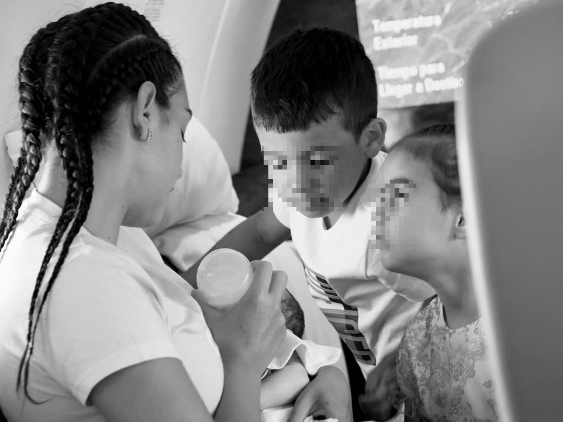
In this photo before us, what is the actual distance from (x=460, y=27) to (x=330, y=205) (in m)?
1.33

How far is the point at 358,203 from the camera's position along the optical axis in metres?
1.18

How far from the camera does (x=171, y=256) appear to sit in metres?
1.53

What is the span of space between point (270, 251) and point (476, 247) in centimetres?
106

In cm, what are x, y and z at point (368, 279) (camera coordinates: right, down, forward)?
(17, 13, 120)

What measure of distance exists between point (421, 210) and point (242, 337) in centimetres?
35

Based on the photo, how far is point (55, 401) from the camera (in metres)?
0.71

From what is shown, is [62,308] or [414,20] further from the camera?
[414,20]

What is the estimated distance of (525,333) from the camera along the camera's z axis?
45 centimetres

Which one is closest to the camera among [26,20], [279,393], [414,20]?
[279,393]

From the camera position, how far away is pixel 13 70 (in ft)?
4.30

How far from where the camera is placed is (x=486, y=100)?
1.48 feet

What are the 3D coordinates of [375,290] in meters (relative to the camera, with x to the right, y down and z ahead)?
(0.18, 0.16, 1.23)

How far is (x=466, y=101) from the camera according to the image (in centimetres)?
46

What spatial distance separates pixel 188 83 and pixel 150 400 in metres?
1.53

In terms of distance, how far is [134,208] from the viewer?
836mm

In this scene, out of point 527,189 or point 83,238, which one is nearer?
point 527,189

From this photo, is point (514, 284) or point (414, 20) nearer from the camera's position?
point (514, 284)

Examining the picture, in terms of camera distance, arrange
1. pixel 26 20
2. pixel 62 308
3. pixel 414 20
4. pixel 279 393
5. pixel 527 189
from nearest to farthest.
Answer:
pixel 527 189, pixel 62 308, pixel 279 393, pixel 26 20, pixel 414 20

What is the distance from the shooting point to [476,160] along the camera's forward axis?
452 millimetres

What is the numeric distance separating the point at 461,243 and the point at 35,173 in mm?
631

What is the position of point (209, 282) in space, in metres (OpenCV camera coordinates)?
(-0.10, 0.10, 0.87)

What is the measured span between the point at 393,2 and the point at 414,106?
0.38 meters
